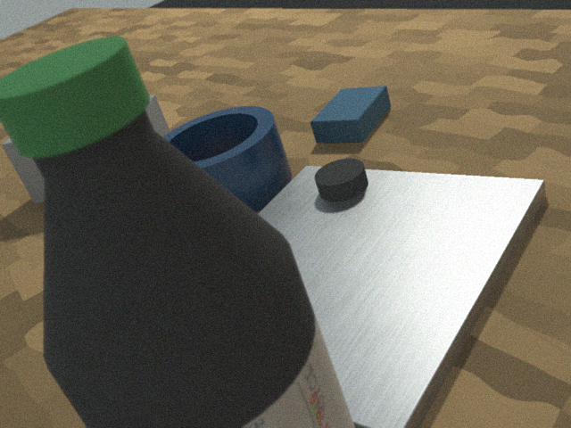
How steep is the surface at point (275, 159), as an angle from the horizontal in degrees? About 90 deg
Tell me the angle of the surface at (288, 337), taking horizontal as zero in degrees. About 90 deg
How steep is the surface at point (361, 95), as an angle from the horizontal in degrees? About 0 deg
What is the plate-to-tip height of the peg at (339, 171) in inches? About 0.5 inches
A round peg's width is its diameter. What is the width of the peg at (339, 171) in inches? About 1.4 inches
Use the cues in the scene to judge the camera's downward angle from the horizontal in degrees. About 30 deg
